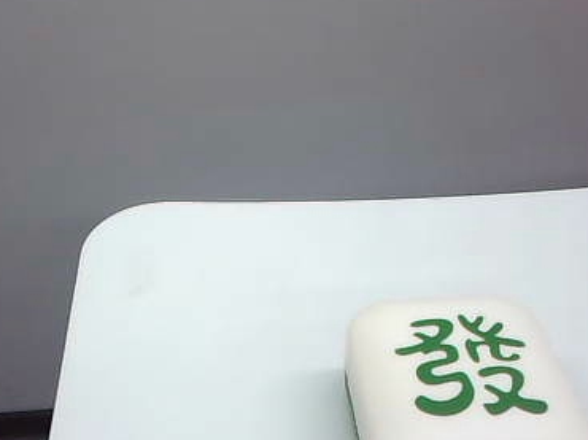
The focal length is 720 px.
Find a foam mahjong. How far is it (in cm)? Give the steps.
Location: (469, 420)
Opposite edges: (354, 420), (581, 409)
Apparent size = sqrt((581 - 354)**2 + (420 - 409)**2) = 227 px
Actual size ~ 8.4 cm
Depth = focal length * actual size / apparent size = 720 * 8.4 / 227 = 26.6 cm
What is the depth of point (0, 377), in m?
1.072
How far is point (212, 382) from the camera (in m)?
0.366
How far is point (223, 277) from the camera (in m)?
0.427
